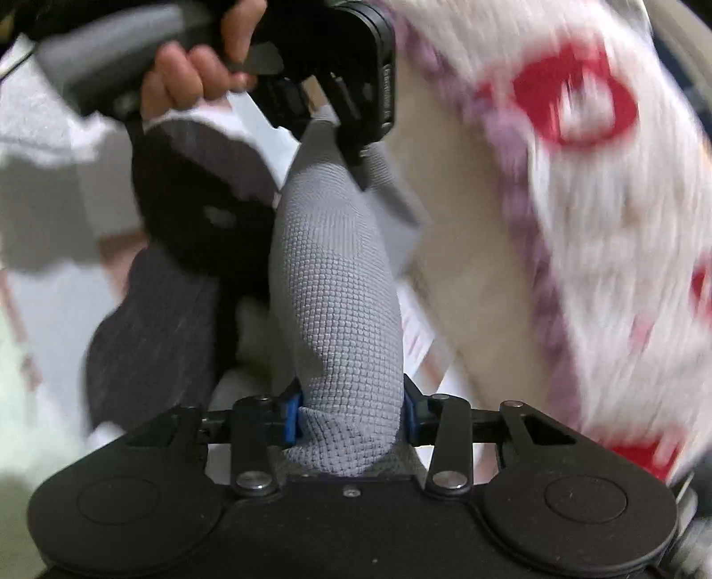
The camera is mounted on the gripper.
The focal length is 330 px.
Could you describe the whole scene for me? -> A black gripper in the foreground holds a piece of light grey waffle-textured fabric, while a second gripper, held by a person's hand, grasps its other end. Dark grey fabric lies on the surface to the left. On the right is a blurry white, shaggy textile with red and pink patterns and a purple edge.
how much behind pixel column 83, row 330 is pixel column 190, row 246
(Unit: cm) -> 7.2
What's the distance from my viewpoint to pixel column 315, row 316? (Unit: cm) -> 11.8
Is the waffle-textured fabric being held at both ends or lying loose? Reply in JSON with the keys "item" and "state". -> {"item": "waffle-textured fabric", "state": "held at both ends"}
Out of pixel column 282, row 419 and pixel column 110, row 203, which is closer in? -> pixel column 282, row 419
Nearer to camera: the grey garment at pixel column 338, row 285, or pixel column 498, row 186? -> grey garment at pixel column 338, row 285
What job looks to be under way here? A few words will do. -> Handling or sorting fabric items with grippers
